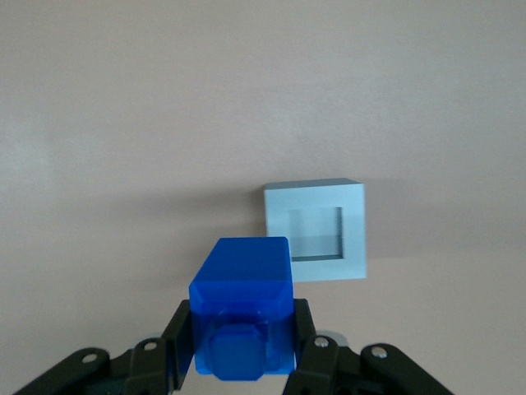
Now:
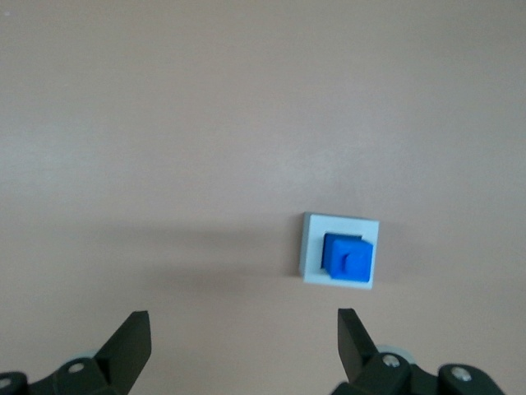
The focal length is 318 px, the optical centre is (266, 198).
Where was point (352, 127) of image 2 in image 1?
[310, 55]
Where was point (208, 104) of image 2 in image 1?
[106, 56]
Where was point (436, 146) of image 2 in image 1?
[432, 64]
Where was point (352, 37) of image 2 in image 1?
out of view
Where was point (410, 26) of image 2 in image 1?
out of view
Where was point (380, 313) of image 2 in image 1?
[382, 296]
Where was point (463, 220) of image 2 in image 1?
[478, 159]
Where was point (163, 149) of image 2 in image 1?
[59, 130]
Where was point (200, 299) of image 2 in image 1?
[151, 314]
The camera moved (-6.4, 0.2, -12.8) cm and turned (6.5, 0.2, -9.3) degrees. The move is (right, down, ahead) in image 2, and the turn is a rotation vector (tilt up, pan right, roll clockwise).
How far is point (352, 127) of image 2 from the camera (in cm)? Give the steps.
Same point in image 1: (310, 55)
Lens distortion: small
Without the rotation = (310, 55) rotated by (-6.5, -0.2, 9.3) degrees = (326, 105)
Disparity in x = 326 − 352 = -26 px
Pixels from centre = 326 − 266 = 60 px
Depth = (focal length × move right − pixels from centre × move ahead) / disparity = (318 × (-6.4) − 60 × (-12.8)) / (-26) = (-2035.2 − (-768)) / (-26) = -1267.2 / (-26) = 48.7 cm
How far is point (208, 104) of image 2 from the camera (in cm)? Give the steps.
Same point in image 1: (106, 56)
Lens distortion: small
Without the rotation = (106, 56) rotated by (-6.5, -0.2, 9.3) degrees = (133, 74)
Disparity in x = 133 − 208 = -75 px
Pixels from centre = 133 − 266 = -133 px
Depth = (focal length × move right − pixels from centre × move ahead) / disparity = (318 × (-6.4) − (-133) × (-12.8)) / (-75) = (-2035.2 − 1702.4) / (-75) = -3737.6 / (-75) = 49.8 cm
